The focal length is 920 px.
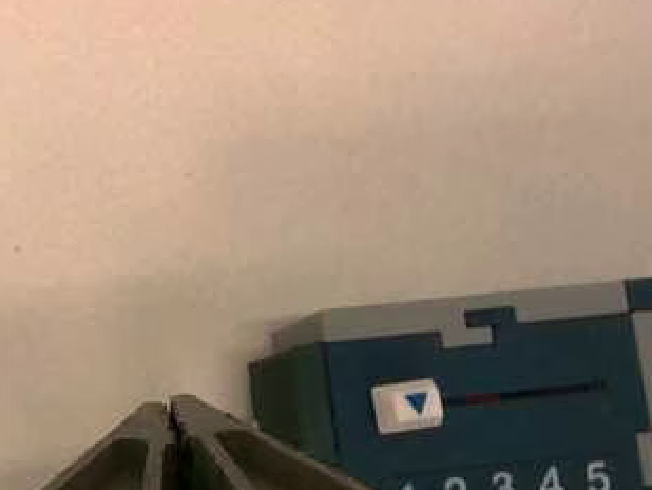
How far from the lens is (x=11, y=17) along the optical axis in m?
0.384

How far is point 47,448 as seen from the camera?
0.349 m

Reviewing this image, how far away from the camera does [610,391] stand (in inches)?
12.46

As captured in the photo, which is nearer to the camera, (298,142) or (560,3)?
(298,142)

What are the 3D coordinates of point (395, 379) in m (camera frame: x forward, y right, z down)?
(0.299, 0.020, 0.042)

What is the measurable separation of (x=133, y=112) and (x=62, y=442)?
143 millimetres

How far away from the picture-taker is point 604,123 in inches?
17.37

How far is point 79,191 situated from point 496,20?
7.98 inches

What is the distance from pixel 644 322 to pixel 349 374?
0.325ft

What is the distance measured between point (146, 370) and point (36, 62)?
0.465ft

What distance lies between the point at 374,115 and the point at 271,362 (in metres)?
0.130

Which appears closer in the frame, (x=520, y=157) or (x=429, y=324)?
(x=429, y=324)

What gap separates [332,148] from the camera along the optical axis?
408mm

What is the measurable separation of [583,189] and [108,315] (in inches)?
8.38

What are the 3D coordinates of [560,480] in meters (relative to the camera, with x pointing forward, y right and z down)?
(0.305, 0.070, 0.074)

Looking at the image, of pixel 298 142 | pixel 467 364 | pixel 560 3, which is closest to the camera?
pixel 467 364

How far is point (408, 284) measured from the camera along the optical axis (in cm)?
40.3

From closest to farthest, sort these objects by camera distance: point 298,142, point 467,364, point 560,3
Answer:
point 467,364
point 298,142
point 560,3

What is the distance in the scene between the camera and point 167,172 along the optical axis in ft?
1.269

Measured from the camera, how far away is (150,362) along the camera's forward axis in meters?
0.368

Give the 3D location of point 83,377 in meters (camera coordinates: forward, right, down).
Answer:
(0.359, -0.098, 0.054)

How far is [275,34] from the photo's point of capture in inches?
16.24
